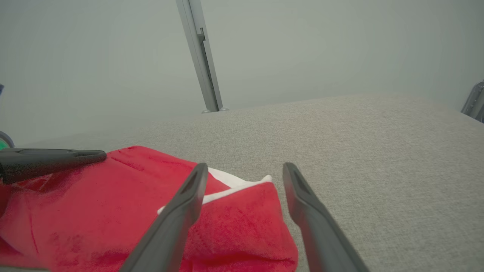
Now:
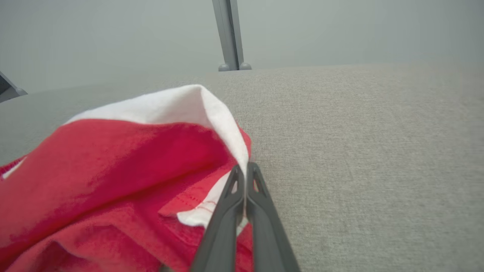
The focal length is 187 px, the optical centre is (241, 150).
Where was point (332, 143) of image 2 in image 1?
[286, 151]
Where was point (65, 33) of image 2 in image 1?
[63, 91]
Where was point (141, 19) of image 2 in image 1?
[133, 78]
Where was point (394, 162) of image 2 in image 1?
[330, 158]
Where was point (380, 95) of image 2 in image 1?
[322, 118]
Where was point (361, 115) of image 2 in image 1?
[307, 131]
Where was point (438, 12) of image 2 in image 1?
[370, 57]
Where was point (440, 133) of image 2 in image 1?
[364, 136]
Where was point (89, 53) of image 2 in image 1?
[83, 108]
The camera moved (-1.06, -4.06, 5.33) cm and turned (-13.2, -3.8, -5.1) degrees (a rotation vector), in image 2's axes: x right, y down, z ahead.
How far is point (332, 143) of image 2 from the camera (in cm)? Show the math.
In image 1: (286, 151)
Lens distortion: small
Without the rotation = (286, 151) rotated by (13.2, 3.8, 5.1) degrees = (302, 112)
Parallax in y = 112 - 143 = -31 px
Pixels from centre = 112 - 150 = -38 px
Depth = (focal length * move down - pixels from centre * move ahead) / parallax = (187 * (-4.06) - (-38) * 5.33) / (-31) = (-759.22 - (-202.54)) / (-31) = -556.68 / (-31) = 18.0 cm
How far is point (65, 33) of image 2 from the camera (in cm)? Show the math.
In image 1: (63, 91)
Lens distortion: too large to triangulate
Estimated depth: about 60.5 cm
